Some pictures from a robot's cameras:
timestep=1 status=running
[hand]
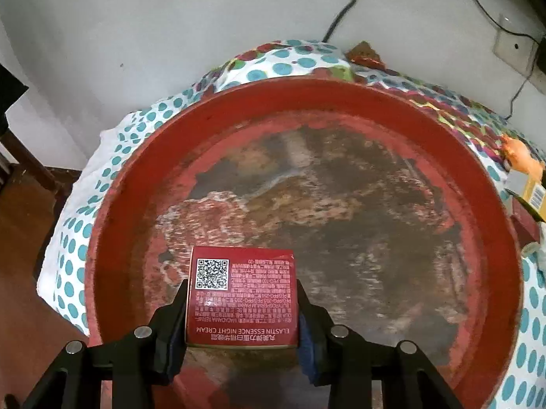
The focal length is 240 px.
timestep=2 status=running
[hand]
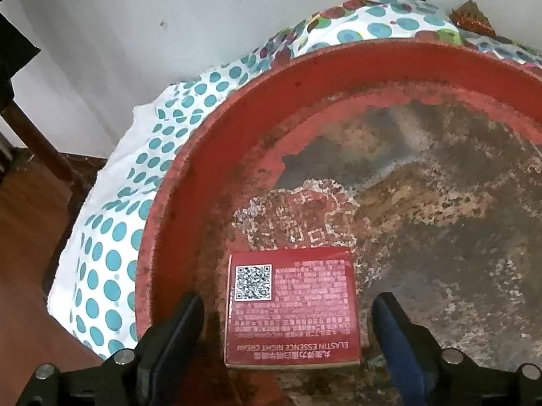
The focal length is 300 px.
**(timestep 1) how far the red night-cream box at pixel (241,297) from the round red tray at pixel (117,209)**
Close to 11.6 centimeters.

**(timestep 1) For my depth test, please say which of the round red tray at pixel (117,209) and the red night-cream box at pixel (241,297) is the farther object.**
Probably the round red tray.

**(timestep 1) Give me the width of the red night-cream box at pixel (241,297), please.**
My estimate is 4.4 centimeters.

